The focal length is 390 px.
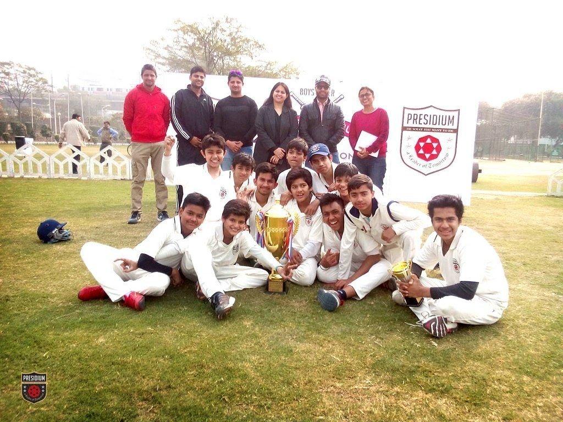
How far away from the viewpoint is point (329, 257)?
352cm

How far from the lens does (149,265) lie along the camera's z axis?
9.95 feet

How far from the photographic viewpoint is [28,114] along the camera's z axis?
42.8m

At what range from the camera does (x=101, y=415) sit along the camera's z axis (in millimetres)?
1697

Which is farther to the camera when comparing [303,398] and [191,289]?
[191,289]

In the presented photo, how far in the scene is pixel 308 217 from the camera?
3797mm

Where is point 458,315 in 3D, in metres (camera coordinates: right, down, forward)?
(1.17, 0.70, 2.58)

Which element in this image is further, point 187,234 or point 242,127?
point 242,127

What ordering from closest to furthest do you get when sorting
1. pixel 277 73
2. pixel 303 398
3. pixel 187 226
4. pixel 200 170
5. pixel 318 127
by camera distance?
pixel 303 398 → pixel 187 226 → pixel 200 170 → pixel 318 127 → pixel 277 73

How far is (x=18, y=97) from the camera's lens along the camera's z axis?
40906 millimetres

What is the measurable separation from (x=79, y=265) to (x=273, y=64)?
2740 centimetres

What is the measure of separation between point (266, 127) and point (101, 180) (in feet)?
23.4

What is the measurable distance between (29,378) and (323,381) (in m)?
1.46

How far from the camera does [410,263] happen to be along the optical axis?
2.76 meters

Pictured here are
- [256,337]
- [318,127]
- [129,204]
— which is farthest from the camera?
[129,204]

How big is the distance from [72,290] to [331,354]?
2174 mm

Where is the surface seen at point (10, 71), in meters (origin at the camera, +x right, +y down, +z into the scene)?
(-26.55, -13.64, 37.97)

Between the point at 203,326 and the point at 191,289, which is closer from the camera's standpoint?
the point at 203,326

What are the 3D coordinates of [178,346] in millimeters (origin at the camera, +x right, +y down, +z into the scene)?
(-611, 806, 2299)

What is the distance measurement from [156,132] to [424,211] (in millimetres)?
4888

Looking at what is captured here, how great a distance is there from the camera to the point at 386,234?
3322 millimetres

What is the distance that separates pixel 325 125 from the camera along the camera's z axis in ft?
17.0

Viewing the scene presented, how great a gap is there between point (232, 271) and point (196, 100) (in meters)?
2.79
